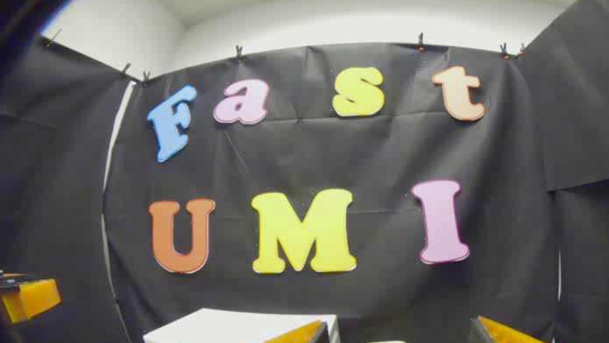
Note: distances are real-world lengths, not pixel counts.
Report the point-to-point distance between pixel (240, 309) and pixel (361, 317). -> 43.4 cm
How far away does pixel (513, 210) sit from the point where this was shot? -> 74.6 cm
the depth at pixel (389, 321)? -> 75.9 cm
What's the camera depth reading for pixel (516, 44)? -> 97.3 cm
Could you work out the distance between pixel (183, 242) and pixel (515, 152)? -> 130.0 cm
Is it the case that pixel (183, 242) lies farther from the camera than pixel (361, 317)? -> Yes
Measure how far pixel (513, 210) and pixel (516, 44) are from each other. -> 99.0 cm
